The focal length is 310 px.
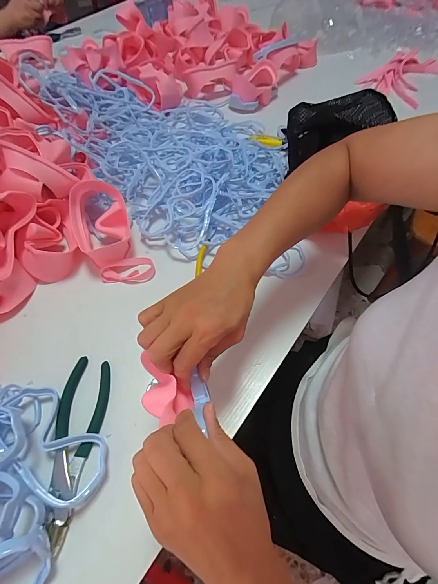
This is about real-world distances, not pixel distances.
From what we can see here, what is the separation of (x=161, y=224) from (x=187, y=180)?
0.298 ft

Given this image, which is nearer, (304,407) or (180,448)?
(180,448)

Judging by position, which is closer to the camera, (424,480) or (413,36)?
(424,480)

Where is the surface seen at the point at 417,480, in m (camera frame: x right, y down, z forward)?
(0.136, 0.129, 0.210)

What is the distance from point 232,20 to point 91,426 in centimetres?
117.4

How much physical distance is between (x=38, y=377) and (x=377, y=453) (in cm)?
44.3

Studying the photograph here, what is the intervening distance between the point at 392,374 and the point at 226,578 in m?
0.185

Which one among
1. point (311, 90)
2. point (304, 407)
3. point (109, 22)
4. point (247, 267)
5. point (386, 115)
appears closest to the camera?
point (247, 267)

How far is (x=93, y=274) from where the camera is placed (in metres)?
0.493

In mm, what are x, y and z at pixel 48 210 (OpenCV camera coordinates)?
(-288, -138, 516)

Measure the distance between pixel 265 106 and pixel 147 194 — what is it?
41.1 cm

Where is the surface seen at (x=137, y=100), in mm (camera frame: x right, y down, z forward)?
(-191, -450, 719)

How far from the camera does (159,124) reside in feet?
2.207

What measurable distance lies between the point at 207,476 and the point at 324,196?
0.275m

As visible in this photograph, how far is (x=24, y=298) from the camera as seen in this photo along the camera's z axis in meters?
0.474

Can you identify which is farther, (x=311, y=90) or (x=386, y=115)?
(x=311, y=90)

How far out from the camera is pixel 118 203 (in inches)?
20.30

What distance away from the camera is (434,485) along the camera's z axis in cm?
20.0

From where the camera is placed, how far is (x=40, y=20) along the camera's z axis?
108.3cm

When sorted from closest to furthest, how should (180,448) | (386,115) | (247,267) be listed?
(180,448) < (247,267) < (386,115)

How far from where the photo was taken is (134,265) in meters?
0.506

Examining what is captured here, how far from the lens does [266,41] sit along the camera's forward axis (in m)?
0.867

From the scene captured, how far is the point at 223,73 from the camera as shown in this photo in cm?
75.7
